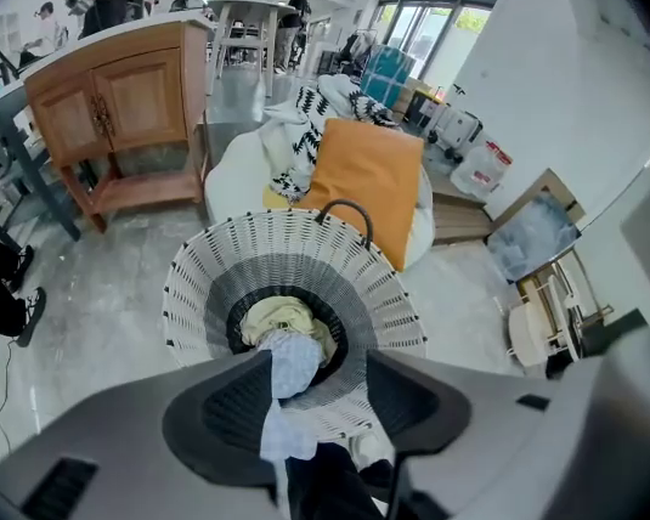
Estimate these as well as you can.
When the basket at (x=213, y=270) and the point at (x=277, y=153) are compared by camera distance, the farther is the point at (x=277, y=153).
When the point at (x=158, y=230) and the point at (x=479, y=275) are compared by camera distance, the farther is the point at (x=479, y=275).
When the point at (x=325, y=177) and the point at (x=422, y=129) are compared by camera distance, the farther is the point at (x=422, y=129).
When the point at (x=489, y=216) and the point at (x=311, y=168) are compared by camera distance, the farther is the point at (x=489, y=216).
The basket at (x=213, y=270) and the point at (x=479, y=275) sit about 1.732 metres from each other.
